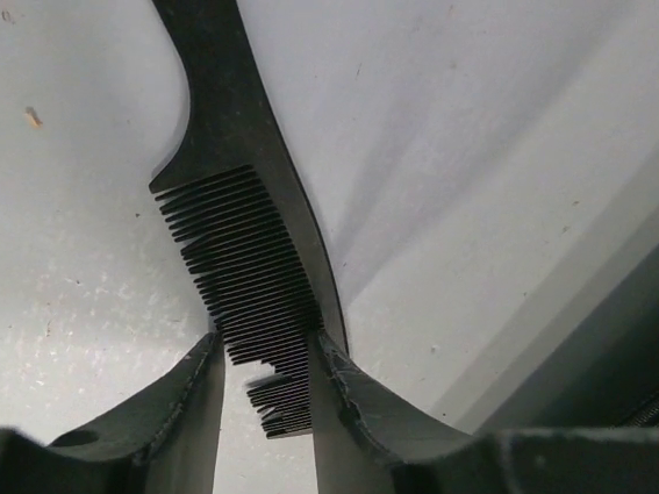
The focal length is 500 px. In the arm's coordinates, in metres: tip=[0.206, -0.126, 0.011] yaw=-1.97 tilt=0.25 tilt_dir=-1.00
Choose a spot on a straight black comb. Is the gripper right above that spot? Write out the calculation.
Straight black comb: at (227, 186)
Going straight down, the gripper lands at: (263, 337)
Error right in the picture: about -0.007 m
Error up in the picture: about 0.051 m
Picture right, in the arm's axes = (cos(yaw), sin(yaw)) = (cos(-1.97), sin(-1.97)) = (-0.389, -0.921)
Picture up, in the arm's axes = (-sin(yaw), cos(yaw)) = (0.921, -0.389)
Move = error right * picture right + error up * picture up = -0.007 * (-0.389, -0.921) + 0.051 * (0.921, -0.389) = (0.050, -0.013) m
Target = tip + move = (0.206, -0.126) + (0.050, -0.013) = (0.256, -0.139) m
Distance to move = sqrt(0.050^2 + (-0.013)^2) = 0.052 m
Lined up (within 0.02 m)? 0.052 >= 0.02, so no
